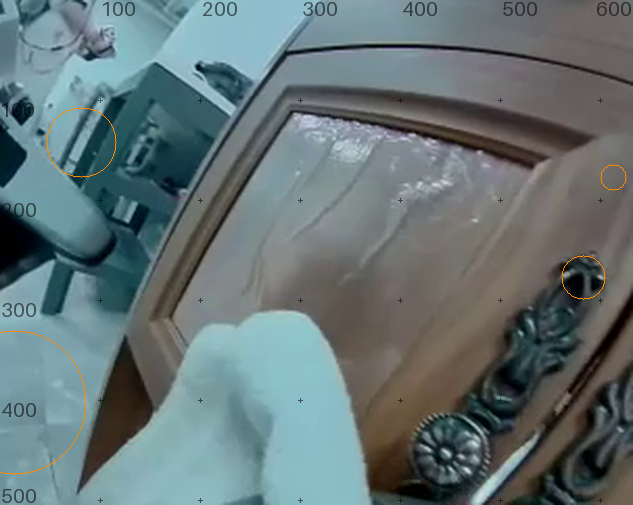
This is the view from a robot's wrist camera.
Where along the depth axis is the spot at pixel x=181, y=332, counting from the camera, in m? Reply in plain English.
Estimated at 0.226 m.

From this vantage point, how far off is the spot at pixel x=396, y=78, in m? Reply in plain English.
About 0.177 m.

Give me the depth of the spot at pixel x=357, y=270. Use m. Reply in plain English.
The depth is 0.148 m.

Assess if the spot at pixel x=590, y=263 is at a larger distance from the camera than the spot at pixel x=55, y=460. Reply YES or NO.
NO

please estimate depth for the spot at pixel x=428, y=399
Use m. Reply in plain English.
Depth: 0.100 m.

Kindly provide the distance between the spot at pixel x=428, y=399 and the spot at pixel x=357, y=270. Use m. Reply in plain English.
approx 0.068 m

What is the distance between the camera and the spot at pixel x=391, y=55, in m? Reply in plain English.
Looks like 0.187 m.

